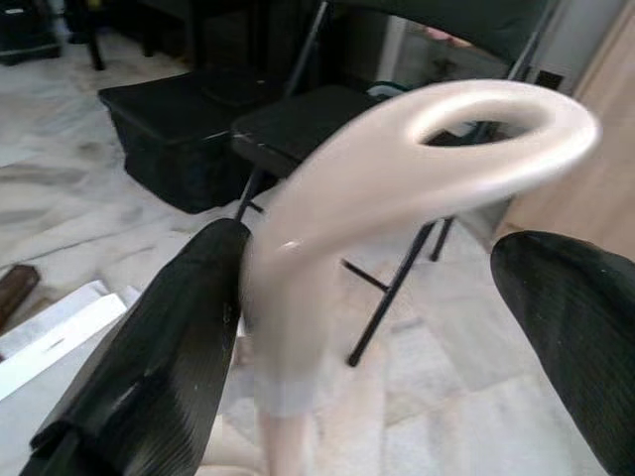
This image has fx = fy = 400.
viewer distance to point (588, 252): 7.4 cm
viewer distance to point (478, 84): 7.6 cm
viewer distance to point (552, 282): 7.6 cm
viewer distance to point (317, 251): 7.2 cm
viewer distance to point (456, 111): 7.5 cm
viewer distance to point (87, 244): 101.2 cm
